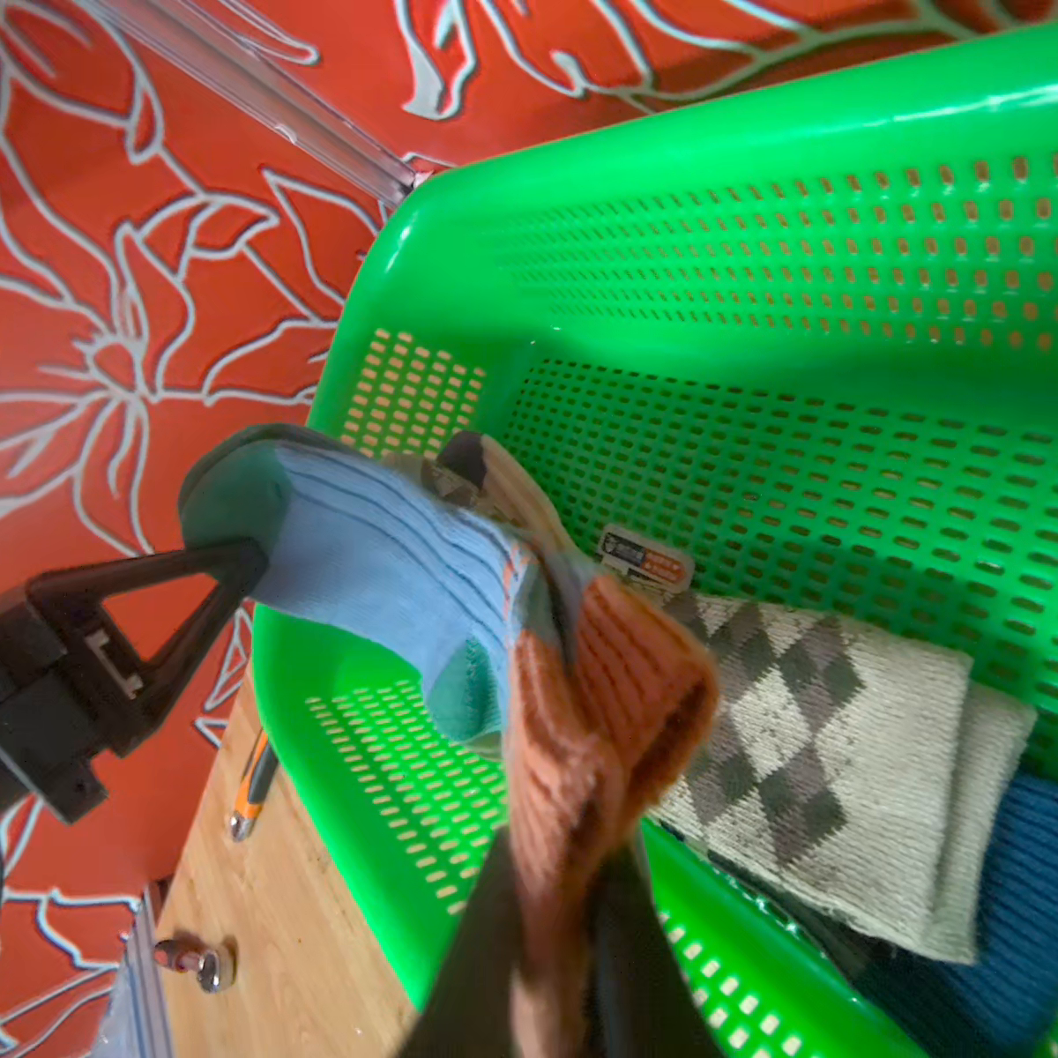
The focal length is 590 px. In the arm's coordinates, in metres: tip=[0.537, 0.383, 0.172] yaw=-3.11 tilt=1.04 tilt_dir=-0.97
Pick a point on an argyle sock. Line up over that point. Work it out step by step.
Argyle sock: pixel (813, 724)
Where the gripper would land: (832, 810)
Gap right in the picture ≈ -0.003 m
Gap up in the picture ≈ 0.023 m
Picture right, in the arm's axes = (cos(yaw), sin(yaw)) = (cos(-3.11), sin(-3.11)) = (-1.000, -0.032)
Picture up, in the arm's axes = (-sin(yaw), cos(yaw)) = (0.032, -1.000)
Move = gap right * picture right + gap up * picture up = -0.003 * (-1.000, -0.032) + 0.023 * (0.032, -1.000) = (0.004, -0.023) m
New position = tip + move = (0.537, 0.383) + (0.004, -0.023) = (0.541, 0.360) m
Length of the move = sqrt(0.004^2 + (-0.023)^2) = 0.023 m
Lined up already (within 0.02 m)? 0.023 >= 0.02, so no
